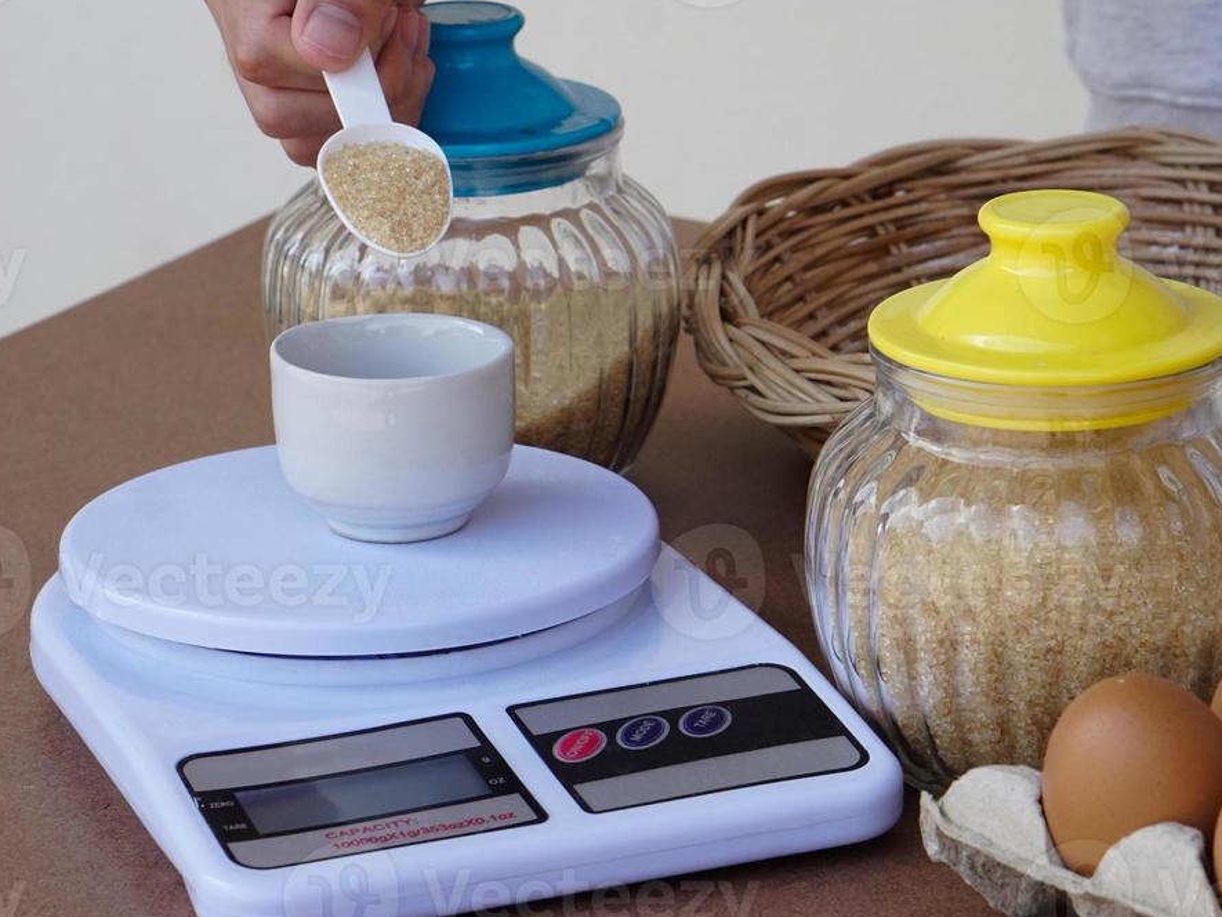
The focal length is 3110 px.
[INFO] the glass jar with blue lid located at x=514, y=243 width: 0.12 meters
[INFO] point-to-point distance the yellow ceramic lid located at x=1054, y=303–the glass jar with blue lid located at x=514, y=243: 0.23 meters
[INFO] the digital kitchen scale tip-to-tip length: 0.22 meters
